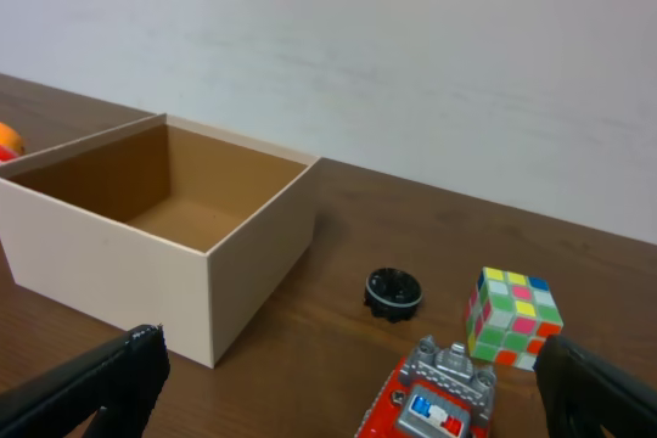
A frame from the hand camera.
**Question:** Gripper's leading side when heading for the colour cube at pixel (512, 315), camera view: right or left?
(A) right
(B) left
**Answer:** (A)

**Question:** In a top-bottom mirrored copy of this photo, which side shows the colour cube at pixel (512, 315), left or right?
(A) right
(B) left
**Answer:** (A)

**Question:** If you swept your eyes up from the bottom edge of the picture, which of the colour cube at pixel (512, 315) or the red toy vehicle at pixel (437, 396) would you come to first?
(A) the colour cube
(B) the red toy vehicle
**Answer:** (B)

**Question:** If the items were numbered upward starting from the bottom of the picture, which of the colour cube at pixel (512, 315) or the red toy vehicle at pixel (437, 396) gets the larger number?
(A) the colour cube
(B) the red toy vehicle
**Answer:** (A)

